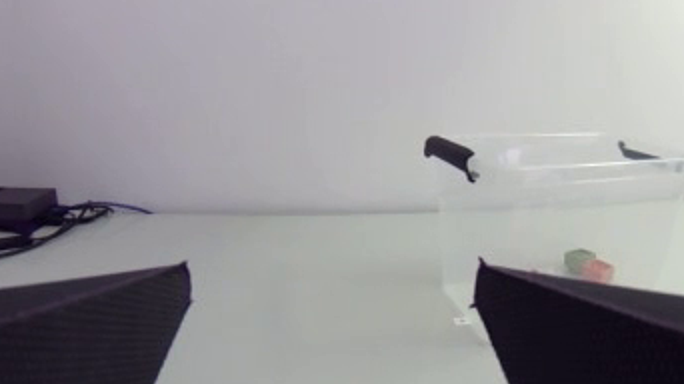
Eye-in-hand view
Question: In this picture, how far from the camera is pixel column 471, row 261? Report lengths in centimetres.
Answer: about 42.4 centimetres

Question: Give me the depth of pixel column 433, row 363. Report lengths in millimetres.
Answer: about 384 millimetres

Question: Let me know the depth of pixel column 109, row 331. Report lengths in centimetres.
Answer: about 6.9 centimetres

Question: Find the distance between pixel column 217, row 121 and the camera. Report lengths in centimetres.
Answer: about 76.0 centimetres

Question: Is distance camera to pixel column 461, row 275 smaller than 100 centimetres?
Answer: yep

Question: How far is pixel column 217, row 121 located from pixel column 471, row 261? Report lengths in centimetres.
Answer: about 51.6 centimetres

